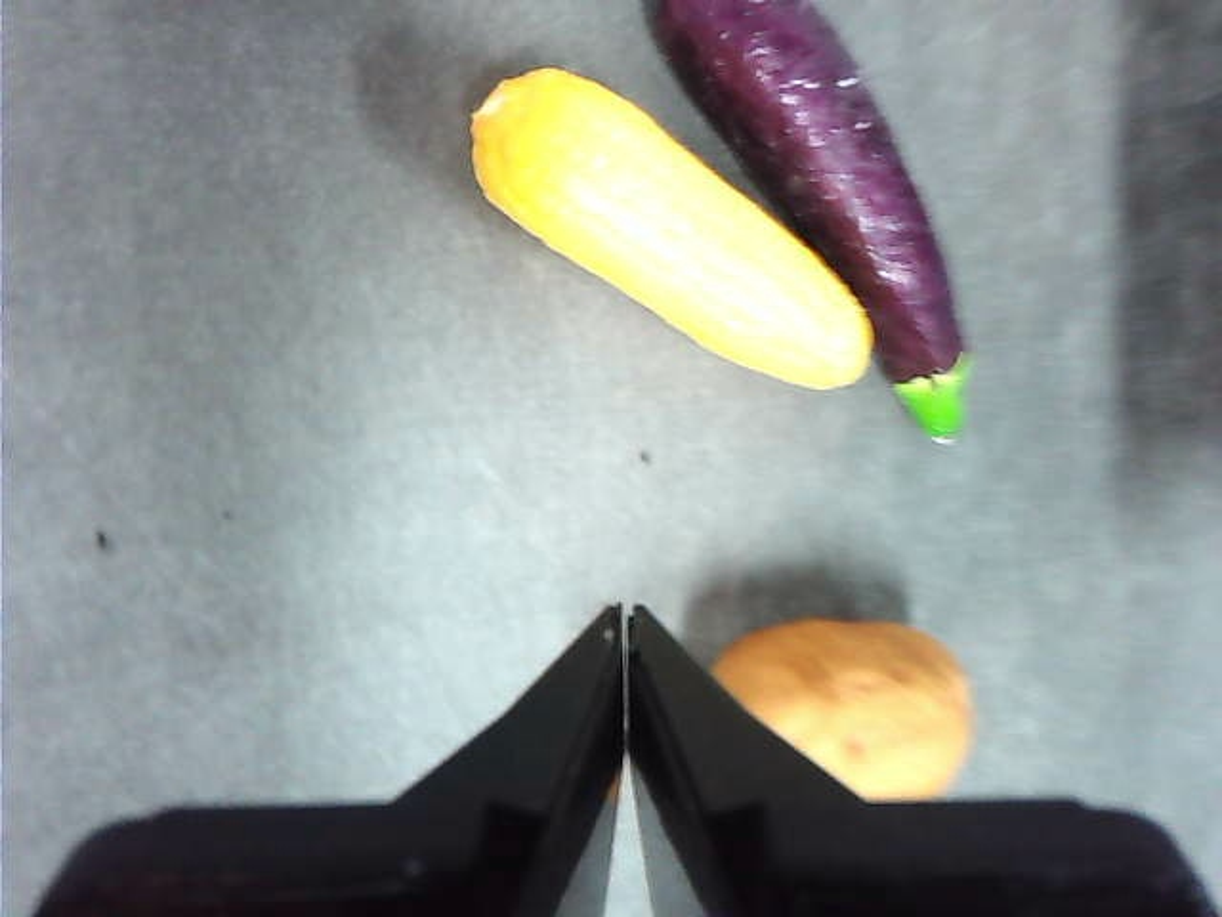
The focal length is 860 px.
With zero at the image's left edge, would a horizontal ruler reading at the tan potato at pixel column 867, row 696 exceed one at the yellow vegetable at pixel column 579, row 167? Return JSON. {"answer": "yes"}
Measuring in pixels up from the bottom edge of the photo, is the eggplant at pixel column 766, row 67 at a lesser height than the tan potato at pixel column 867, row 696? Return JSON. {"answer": "no"}
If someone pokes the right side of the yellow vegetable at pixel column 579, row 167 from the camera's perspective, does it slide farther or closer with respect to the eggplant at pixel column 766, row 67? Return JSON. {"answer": "farther"}
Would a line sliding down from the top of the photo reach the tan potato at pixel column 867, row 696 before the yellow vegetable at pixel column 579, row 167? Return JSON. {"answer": "no"}
